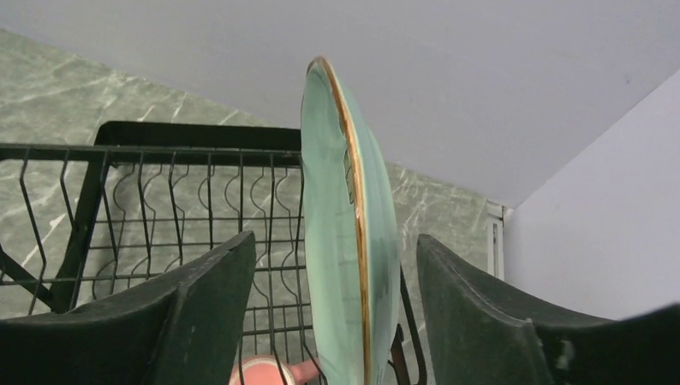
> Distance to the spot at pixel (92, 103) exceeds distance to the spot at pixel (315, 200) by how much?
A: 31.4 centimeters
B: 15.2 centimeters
A
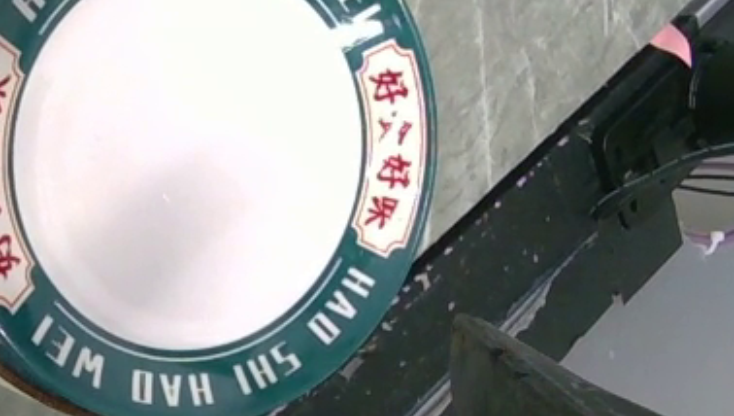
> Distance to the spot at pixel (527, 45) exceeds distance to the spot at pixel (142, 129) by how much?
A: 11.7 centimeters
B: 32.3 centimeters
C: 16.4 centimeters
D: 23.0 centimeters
C
